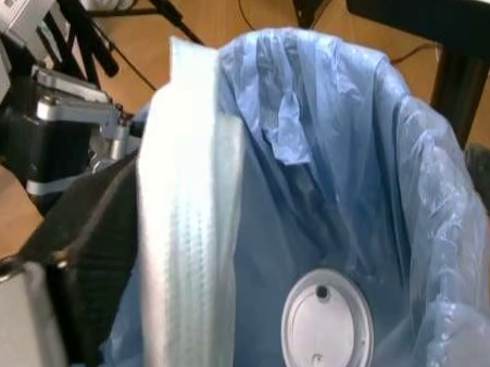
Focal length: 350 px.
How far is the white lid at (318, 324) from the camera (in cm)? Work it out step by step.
Real size ≈ 8.2 cm
Opposite edges: (281, 324), (372, 324)
Apparent size = 372 − 281 = 91 px
Depth = focal length × real size ÷ apparent size = 350 × 8.2 ÷ 91 = 31.5 cm
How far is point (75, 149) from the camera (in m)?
0.191
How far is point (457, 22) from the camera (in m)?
0.232
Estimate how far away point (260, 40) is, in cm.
22.8
